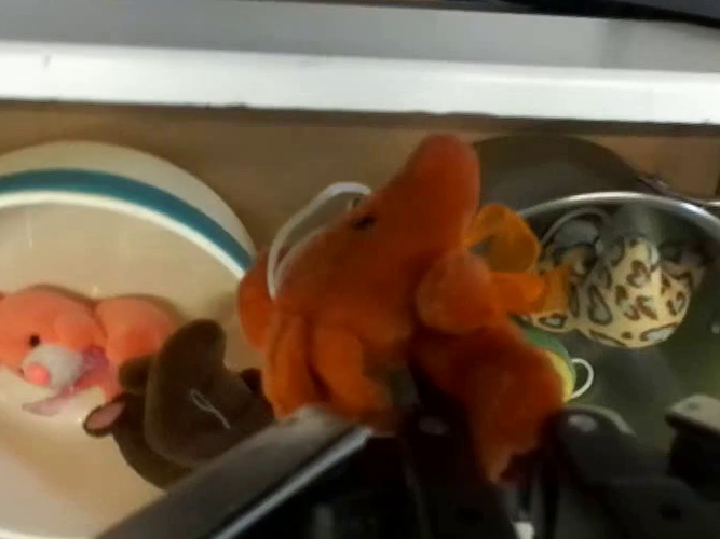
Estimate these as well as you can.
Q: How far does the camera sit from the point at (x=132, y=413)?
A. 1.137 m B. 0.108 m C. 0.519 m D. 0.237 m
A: D.
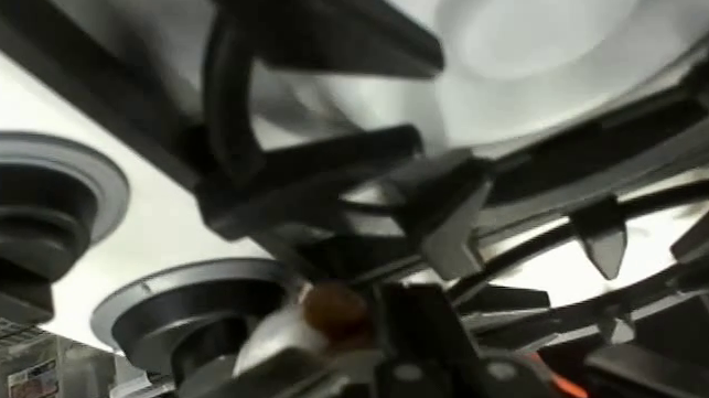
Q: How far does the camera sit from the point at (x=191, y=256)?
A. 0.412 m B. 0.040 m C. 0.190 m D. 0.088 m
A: C.
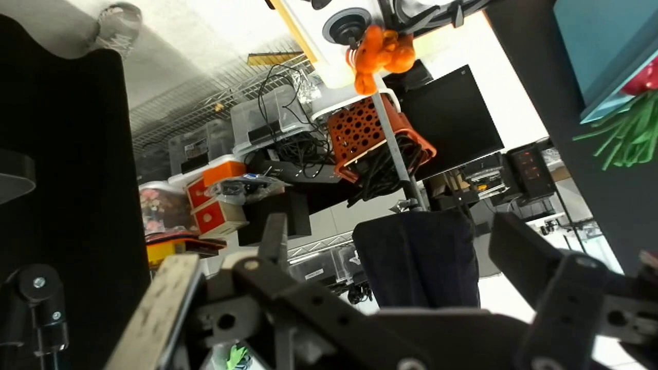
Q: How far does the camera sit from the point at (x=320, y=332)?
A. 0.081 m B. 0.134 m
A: A.
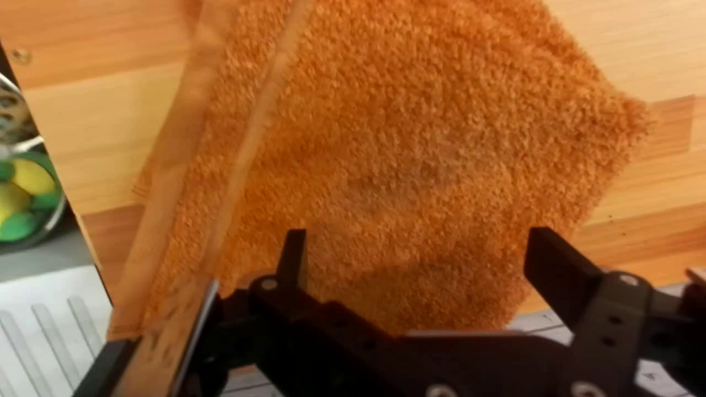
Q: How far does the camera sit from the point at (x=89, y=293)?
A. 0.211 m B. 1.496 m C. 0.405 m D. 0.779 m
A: A.
